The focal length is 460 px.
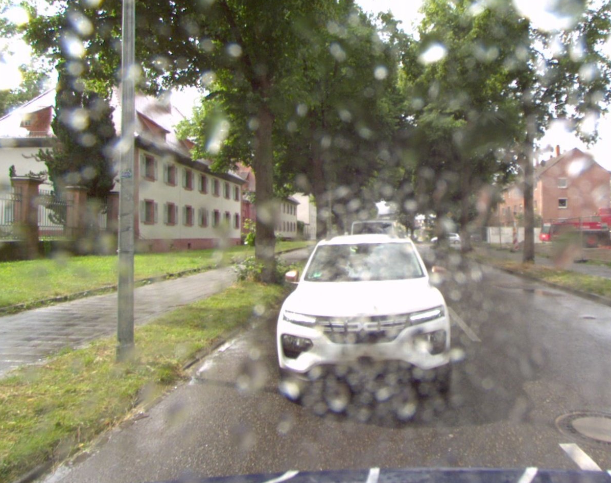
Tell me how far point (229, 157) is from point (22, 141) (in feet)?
54.1

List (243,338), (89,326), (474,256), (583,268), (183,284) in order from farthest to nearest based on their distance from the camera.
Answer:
(474,256) → (583,268) → (183,284) → (89,326) → (243,338)

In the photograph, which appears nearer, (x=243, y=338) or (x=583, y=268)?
(x=243, y=338)

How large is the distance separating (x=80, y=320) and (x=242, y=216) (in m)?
44.6

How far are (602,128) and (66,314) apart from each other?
1826cm

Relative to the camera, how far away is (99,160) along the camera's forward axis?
89.5ft

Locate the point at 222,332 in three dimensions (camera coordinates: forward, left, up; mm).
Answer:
(7840, 1258, -1463)

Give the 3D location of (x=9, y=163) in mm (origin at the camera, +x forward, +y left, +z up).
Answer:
(32207, 17963, 4862)

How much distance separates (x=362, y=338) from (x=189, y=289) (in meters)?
10.2

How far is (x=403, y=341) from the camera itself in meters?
3.73

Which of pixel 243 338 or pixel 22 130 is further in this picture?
pixel 22 130

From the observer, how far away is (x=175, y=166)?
1440 inches

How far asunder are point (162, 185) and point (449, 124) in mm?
20278

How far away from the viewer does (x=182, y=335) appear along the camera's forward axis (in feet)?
25.0

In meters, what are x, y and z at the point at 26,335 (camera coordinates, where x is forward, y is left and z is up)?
(7.84, 4.13, -1.42)

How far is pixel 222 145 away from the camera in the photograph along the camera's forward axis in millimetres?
25635

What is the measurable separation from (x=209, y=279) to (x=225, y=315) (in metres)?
6.53

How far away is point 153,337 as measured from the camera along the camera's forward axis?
24.2 feet

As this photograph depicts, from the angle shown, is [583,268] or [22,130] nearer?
[583,268]

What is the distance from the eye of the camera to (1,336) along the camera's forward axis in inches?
303

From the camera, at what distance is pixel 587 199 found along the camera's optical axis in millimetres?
57686

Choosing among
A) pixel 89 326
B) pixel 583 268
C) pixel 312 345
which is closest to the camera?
pixel 312 345

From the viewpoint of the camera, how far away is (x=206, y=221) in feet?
140
